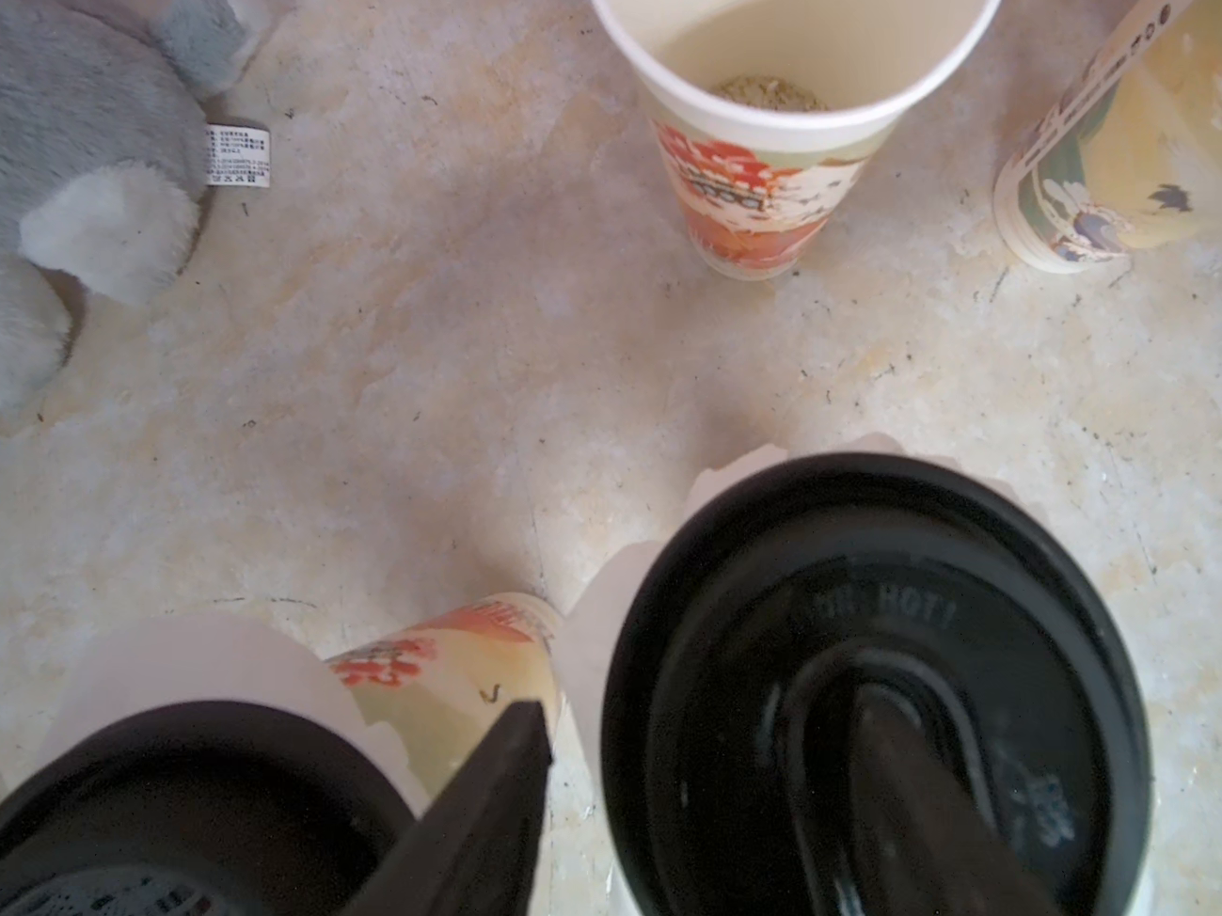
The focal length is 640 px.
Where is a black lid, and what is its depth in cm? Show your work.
Position in the image: (856, 576)
Endpoints: (605, 701), (1139, 696)
Span in the image = sqrt((1139 - 605)^2 + (701 - 696)^2) = 534 px
True span ≈ 8.1 cm
Distance = focal length * true span / span in the image = 640 * 8.1 / 534 = 9.7 cm
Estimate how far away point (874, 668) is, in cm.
9.1
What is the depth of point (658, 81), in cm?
12.2
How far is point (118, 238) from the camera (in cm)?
26.2
